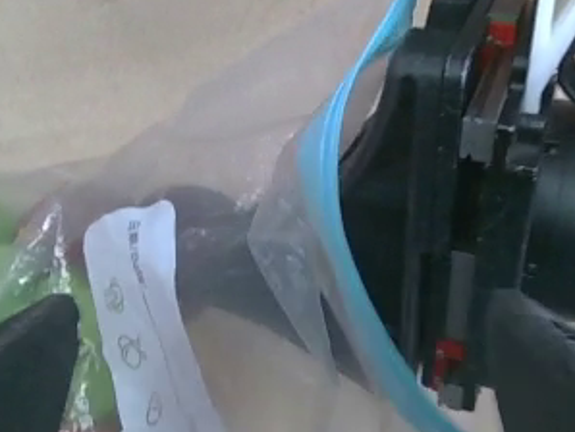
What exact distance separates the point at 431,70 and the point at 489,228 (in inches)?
1.45

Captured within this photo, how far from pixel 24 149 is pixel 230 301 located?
144 mm

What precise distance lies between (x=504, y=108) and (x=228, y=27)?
23.4 cm

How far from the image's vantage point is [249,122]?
0.351 metres

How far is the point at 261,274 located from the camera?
22.4 centimetres

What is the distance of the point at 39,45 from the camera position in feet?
1.108

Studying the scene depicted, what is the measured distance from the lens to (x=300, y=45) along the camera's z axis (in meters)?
0.368

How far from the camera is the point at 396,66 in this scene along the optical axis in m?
0.154

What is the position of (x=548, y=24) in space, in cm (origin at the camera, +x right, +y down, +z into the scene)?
(5.4, -3.9, 15.0)

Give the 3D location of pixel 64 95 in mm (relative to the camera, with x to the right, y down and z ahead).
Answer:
(-99, -54, 337)

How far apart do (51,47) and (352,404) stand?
0.212 m

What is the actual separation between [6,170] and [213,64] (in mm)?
105

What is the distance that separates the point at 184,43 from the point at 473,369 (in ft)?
0.752

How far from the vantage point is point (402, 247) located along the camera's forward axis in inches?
7.03

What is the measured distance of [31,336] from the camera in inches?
4.97

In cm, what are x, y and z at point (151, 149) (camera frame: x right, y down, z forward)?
(-6.1, -3.0, 34.1)

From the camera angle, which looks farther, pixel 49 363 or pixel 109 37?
pixel 109 37

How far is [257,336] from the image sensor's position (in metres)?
0.340

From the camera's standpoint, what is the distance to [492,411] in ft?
1.174
